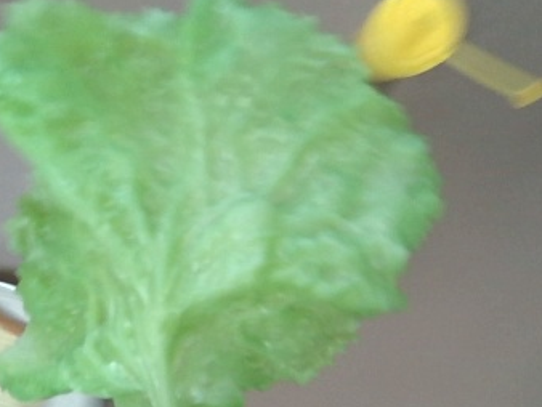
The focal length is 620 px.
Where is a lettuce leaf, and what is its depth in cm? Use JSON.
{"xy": [230, 204], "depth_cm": 14.2}
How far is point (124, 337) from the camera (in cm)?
14.3
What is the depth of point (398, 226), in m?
0.148
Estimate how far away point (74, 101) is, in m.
0.137
